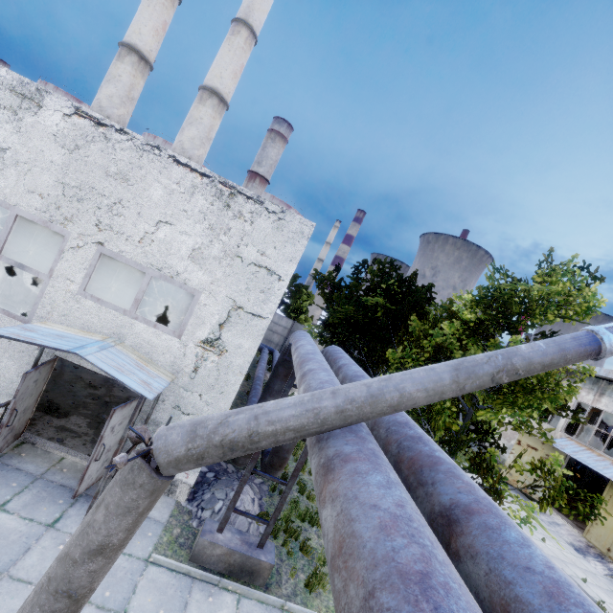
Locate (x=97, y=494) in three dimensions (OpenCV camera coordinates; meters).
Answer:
(-4.28, 3.85, 6.27)

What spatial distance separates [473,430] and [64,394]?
12726 millimetres

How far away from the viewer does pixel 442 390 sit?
241cm

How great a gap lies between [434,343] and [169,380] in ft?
24.5

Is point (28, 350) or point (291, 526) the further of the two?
point (291, 526)

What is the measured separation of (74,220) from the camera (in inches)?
289

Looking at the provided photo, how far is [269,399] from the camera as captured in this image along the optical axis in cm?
845

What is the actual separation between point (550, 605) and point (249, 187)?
77793 mm

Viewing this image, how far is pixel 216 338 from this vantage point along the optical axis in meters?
7.80

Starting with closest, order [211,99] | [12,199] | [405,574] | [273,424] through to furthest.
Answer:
[405,574] < [273,424] < [12,199] < [211,99]

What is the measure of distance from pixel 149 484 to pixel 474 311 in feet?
27.0

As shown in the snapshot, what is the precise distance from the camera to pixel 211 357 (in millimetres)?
7820

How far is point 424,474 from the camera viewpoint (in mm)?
2621

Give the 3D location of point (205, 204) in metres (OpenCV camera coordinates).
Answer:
(-2.50, -2.52, 7.57)

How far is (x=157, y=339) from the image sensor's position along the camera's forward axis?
25.2 feet

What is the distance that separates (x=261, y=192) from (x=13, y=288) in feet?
216

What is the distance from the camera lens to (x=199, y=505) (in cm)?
798

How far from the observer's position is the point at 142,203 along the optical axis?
7.45m

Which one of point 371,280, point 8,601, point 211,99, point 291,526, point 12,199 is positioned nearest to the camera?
point 8,601

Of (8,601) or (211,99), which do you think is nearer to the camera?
(8,601)

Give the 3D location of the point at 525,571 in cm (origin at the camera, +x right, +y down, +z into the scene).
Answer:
(119, 145, 167)

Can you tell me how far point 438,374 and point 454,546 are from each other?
112cm

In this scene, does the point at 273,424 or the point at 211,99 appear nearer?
the point at 273,424
